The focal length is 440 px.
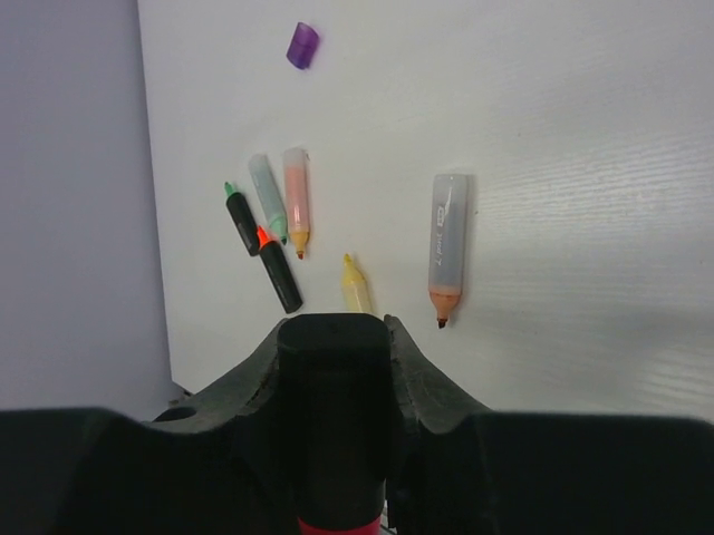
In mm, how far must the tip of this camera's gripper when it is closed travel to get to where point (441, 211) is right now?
157

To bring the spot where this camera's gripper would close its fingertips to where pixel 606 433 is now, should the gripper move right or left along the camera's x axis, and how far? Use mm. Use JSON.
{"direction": "right", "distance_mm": 24}

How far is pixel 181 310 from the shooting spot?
2.261ft

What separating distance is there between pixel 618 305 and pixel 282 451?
191 millimetres

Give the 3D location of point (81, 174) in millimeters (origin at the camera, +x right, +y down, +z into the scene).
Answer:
(-433, -151, 683)

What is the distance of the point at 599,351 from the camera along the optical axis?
23.0cm

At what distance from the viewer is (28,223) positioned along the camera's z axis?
63.7 cm

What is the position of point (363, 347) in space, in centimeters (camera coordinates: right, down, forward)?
(0.1, 1.9, 10.7)

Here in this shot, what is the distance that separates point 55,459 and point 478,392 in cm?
28.5

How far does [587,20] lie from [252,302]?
409mm

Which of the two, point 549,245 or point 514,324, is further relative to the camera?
point 514,324

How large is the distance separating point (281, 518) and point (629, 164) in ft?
0.71

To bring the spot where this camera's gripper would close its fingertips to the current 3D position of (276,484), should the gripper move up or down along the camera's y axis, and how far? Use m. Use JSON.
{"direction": "down", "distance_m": 0.028}

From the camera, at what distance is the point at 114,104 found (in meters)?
0.71

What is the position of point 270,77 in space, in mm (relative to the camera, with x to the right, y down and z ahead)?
(-89, -194, 440)

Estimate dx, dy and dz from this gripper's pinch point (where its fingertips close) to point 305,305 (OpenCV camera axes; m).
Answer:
(-0.047, 0.015, 0.283)

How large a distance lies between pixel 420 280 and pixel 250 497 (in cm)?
25.4

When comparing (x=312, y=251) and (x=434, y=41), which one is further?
(x=312, y=251)

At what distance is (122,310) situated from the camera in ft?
2.37

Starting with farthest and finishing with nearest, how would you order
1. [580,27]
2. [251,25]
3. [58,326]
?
[58,326] > [251,25] > [580,27]

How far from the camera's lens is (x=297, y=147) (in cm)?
41.7

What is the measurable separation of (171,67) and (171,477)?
709 millimetres

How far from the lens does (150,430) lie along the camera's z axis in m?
0.04

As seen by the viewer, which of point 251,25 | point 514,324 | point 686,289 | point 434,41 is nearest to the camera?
point 686,289

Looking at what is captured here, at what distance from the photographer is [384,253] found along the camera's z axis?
34.4 centimetres

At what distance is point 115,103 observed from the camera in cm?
71.3
